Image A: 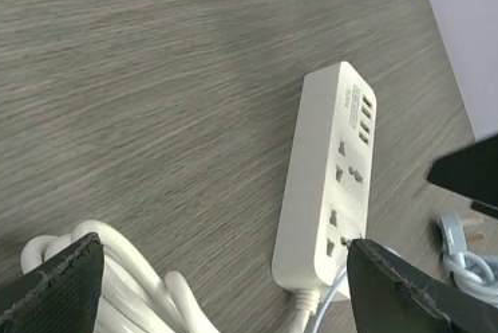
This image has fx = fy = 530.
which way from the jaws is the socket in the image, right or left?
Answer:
right
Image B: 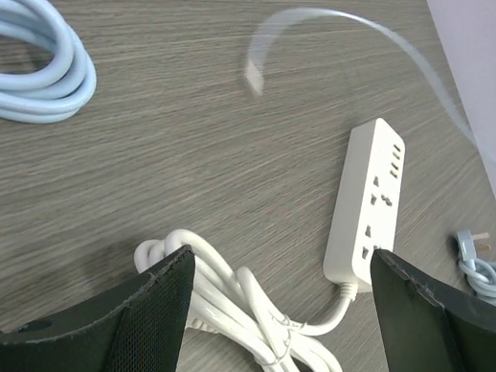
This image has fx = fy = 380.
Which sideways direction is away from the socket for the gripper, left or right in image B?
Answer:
left
